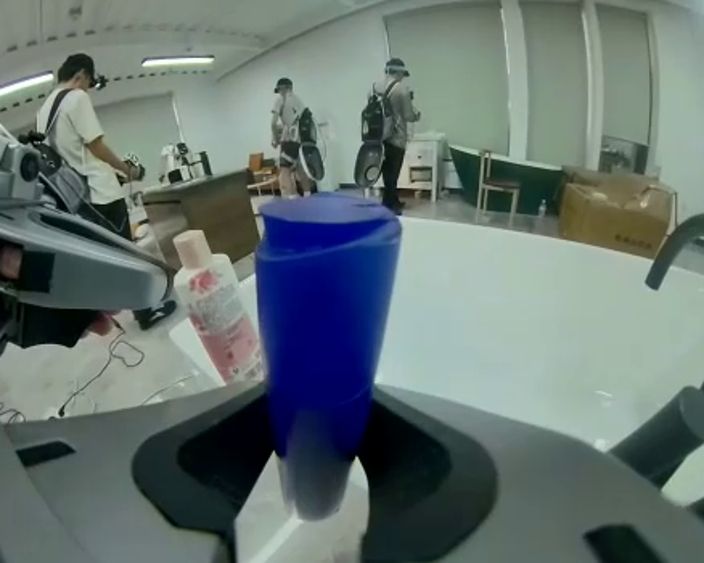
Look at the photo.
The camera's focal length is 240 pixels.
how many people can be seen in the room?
three people

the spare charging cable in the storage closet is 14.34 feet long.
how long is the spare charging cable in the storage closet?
14.34 feet

Now determine: point <294, 89> or the blue bottle at <325, 322>, which is farther from the camera? Reply in plain English.
Point <294, 89> is deeper.

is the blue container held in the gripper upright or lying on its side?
it's upright.

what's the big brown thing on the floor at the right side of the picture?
a cardboard box

What's the camera-distance offset of point <536, 166> beyond point <135, 340>? Give it in m. Reply in plain English.
My estimate is 0.89 metres.

